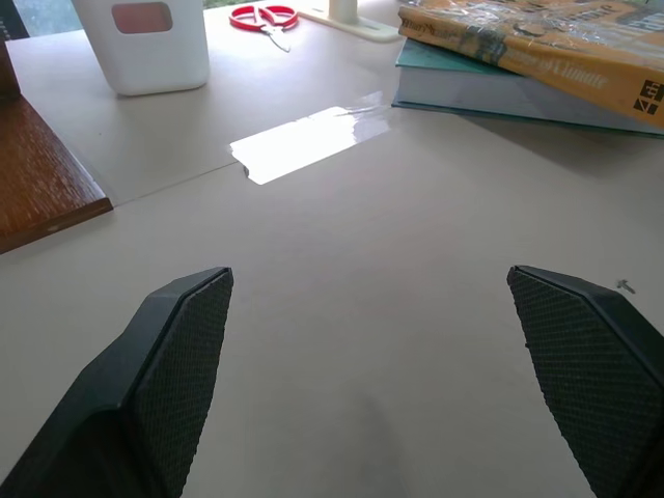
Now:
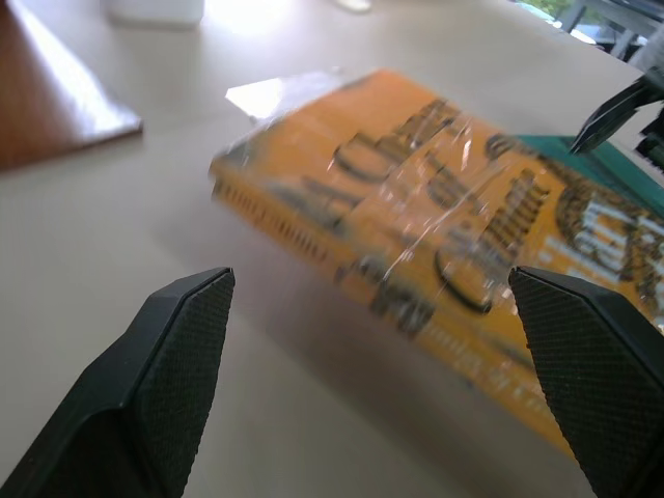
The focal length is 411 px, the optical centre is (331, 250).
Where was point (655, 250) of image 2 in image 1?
out of view
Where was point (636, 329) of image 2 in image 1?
on the gripper
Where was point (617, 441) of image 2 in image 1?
on the gripper
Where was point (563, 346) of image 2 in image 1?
on the gripper
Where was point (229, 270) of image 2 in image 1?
on the gripper
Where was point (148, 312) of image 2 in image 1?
on the gripper
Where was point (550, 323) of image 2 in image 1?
on the gripper
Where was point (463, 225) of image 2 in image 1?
moved
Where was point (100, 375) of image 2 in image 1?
on the gripper
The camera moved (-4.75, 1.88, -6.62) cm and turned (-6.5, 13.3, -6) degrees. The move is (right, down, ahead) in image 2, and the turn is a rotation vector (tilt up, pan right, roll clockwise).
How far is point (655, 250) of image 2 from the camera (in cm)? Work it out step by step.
Match in image 1: out of view, so can't triangulate
Depth ~ 20.4 cm
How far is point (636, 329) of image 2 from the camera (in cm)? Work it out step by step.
Match in image 1: it moves with the camera, so can't triangulate
Depth ~ 6.7 cm
